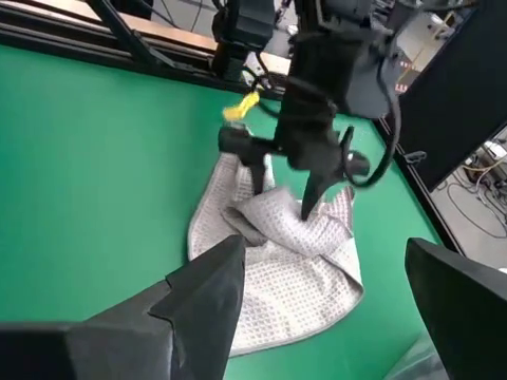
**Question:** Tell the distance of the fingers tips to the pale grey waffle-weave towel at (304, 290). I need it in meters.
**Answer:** 0.345 m

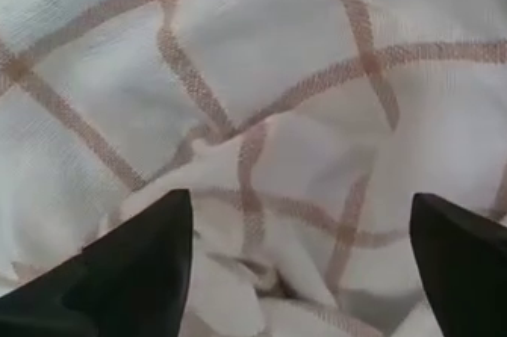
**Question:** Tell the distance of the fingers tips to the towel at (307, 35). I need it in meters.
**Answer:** 0.068 m

